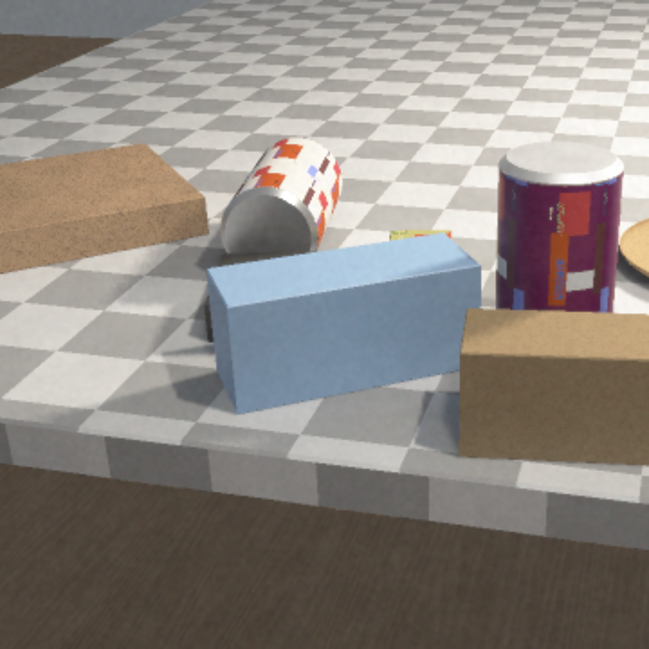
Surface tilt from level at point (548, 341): 0 deg
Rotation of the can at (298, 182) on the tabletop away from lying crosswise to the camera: 81 deg
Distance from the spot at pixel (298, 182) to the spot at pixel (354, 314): 0.184 metres
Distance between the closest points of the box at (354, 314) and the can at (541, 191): 0.009 metres
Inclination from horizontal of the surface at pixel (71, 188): 0 deg
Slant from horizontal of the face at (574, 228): 90 deg
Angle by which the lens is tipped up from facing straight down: 64 deg
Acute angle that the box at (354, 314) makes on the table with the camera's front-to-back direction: 75 deg
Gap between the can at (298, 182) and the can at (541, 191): 0.153 metres
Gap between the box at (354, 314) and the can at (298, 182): 0.099 metres
